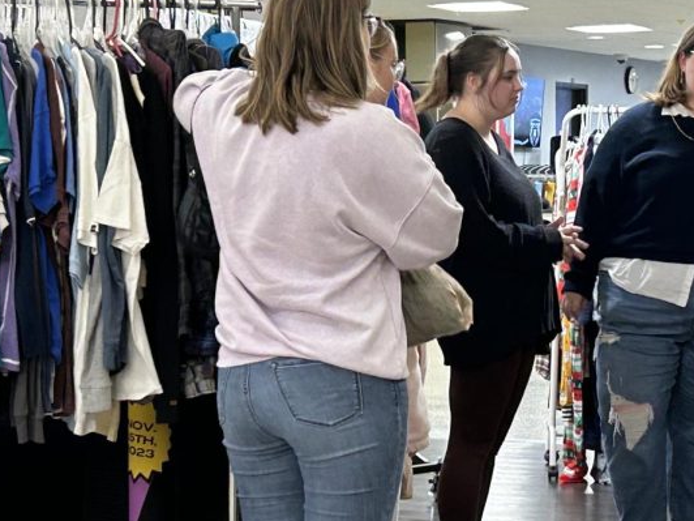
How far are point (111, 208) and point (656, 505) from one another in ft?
6.85

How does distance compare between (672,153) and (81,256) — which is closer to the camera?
(81,256)

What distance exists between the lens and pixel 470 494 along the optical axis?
15.7 ft

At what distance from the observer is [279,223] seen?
308 cm

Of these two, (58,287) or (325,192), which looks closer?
(325,192)

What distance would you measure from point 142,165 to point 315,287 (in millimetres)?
1066

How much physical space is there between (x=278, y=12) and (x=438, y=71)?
1.69 m

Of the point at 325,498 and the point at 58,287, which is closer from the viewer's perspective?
the point at 325,498

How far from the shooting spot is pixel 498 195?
4.69 m

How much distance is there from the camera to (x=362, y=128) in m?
3.06

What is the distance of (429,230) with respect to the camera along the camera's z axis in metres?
3.12

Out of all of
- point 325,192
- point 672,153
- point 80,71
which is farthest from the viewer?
point 672,153

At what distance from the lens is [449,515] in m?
4.80

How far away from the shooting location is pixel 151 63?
4.08 m

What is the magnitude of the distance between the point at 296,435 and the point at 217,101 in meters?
0.63

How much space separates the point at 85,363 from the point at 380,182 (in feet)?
3.98

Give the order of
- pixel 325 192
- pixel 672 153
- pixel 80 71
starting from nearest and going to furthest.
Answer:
pixel 325 192 → pixel 80 71 → pixel 672 153

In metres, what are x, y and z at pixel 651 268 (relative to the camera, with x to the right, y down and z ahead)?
(0.87, 0.02, 4.99)

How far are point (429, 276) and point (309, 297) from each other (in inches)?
16.7

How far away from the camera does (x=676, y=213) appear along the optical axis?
4962mm

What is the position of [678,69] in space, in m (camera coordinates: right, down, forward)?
(0.95, -0.55, 5.02)

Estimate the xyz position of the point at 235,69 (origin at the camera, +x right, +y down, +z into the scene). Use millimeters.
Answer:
(-205, -352, 3313)

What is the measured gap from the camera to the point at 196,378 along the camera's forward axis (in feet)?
13.6
